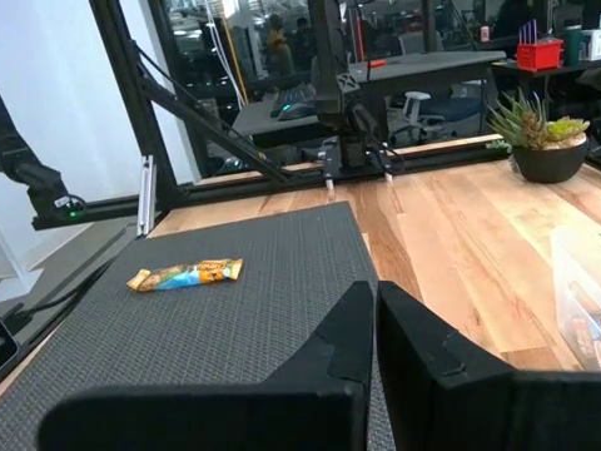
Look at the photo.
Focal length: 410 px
**Say whether the spot at pixel (210,253) is located less than 0.37 metres from the camera that shot this.**
No

**Which one is more in the foreground, the spot at pixel (408,308) or the spot at pixel (237,183)?**
The spot at pixel (408,308)

**How far are the spot at pixel (478,98) and the spot at pixel (241,68) from each other? Roughly is fine.**
2.1 metres

